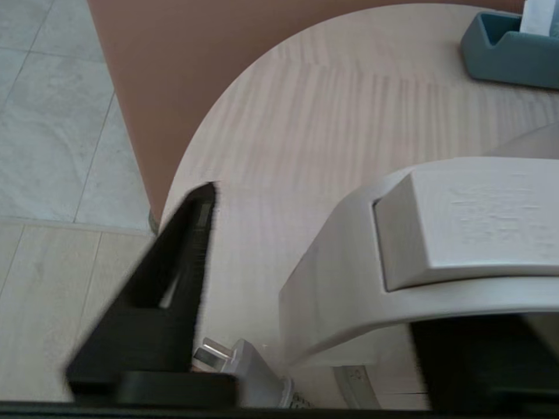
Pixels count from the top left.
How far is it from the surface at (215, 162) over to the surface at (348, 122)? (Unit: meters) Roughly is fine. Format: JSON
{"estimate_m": 0.12}
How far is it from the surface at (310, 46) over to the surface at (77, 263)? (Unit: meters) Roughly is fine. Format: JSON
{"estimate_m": 0.89}
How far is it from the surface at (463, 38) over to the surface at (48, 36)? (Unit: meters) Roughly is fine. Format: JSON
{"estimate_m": 1.42}
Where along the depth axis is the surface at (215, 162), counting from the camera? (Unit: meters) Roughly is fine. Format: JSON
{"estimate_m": 0.28}
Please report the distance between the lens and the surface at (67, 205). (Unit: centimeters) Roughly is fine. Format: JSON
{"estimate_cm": 104}
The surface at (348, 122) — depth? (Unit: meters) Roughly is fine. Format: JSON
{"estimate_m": 0.32}
